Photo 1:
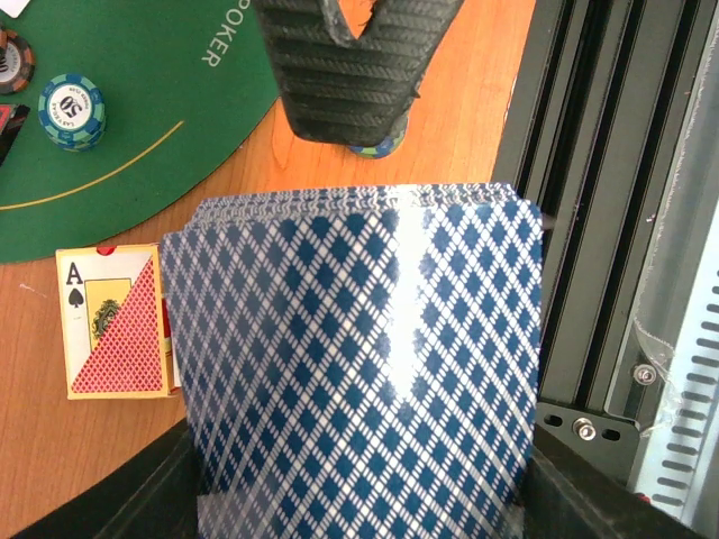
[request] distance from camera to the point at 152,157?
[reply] 27.4 centimeters
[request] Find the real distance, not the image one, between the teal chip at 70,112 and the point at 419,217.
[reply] 28.7 centimeters
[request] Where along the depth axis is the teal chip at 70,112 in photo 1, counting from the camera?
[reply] 26.1 centimeters
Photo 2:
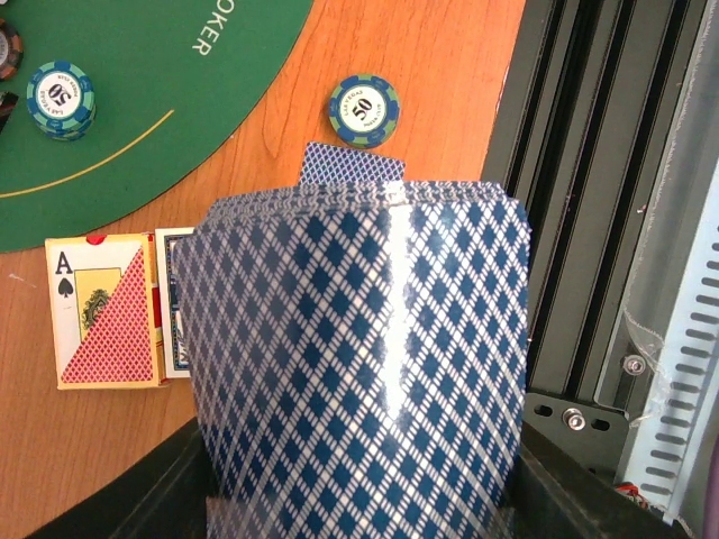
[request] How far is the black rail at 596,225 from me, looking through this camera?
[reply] 26.3 centimeters
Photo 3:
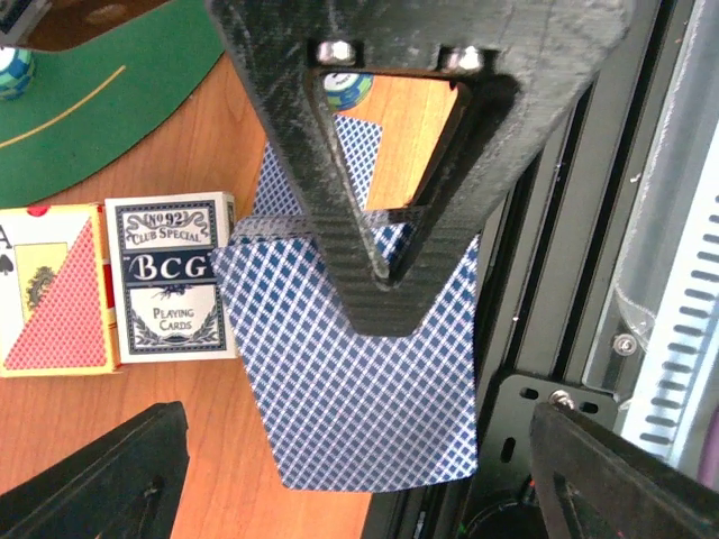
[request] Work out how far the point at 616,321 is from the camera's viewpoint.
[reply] 24.9 centimeters
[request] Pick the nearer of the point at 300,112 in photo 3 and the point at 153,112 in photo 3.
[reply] the point at 300,112 in photo 3
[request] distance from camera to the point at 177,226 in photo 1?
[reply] 27.6 centimeters
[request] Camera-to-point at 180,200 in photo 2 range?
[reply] 27.4 centimeters
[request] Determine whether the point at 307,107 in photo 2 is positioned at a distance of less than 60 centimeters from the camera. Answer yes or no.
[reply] yes
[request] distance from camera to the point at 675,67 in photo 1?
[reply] 25.6 centimeters
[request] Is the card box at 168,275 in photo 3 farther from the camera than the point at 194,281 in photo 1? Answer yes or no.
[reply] yes
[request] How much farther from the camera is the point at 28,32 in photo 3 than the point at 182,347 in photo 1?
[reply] 3.4 centimeters
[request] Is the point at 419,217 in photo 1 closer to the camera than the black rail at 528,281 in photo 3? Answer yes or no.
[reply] yes
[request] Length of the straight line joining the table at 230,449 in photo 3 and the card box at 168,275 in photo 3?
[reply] 11.0 centimeters
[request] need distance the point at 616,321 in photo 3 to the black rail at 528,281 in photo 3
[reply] 5.4 centimeters
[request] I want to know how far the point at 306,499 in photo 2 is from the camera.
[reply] 6.1 centimeters
